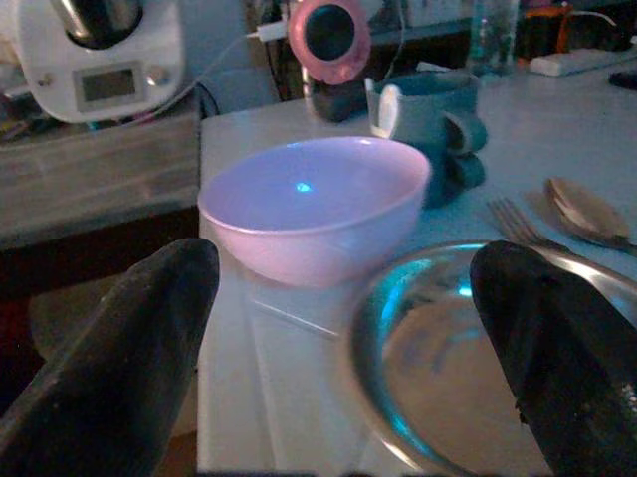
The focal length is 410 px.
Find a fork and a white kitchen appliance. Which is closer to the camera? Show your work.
Fork: pixel (516, 228), depth ≈ 28.4 cm
White kitchen appliance: pixel (81, 83), depth ≈ 69.1 cm
Depths: 28.4 < 69.1
Answer: fork
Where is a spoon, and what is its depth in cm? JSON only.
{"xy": [591, 219], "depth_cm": 26.5}
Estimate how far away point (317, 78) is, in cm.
68.2
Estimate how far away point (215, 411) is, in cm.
19.1
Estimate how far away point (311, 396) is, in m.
0.191
